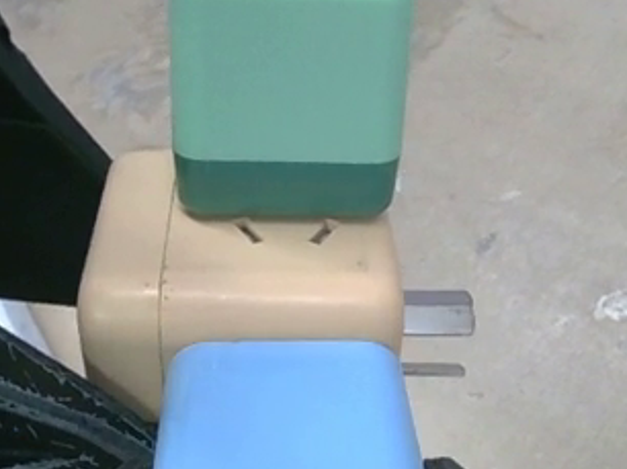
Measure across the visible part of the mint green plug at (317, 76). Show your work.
True span ≈ 3.9 cm
Edge pixels: (171, 74), (407, 78)
Span in the image = √((407 − 171)² + (78 − 74)²) = 236 px
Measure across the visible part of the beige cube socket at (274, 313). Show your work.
True span ≈ 5.7 cm
Edge pixels: (87, 265), (398, 345)
Span in the image = √((398 − 87)² + (345 − 265)²) = 321 px
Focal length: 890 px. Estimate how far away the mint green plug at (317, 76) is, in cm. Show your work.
Depth = focal length × true span ÷ span in the image = 890 × 3.9 ÷ 236 = 14.7 cm
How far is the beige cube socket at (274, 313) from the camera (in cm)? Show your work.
Depth = focal length × true span ÷ span in the image = 890 × 5.7 ÷ 321 = 15.8 cm
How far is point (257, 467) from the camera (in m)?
0.13
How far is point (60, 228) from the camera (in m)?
0.20
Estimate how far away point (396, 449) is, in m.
0.13
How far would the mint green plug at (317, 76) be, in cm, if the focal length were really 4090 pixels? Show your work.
Depth = focal length × true span ÷ span in the image = 4090 × 3.9 ÷ 236 = 67.6 cm
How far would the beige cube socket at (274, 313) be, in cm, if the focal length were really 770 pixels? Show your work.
Depth = focal length × true span ÷ span in the image = 770 × 5.7 ÷ 321 = 13.7 cm
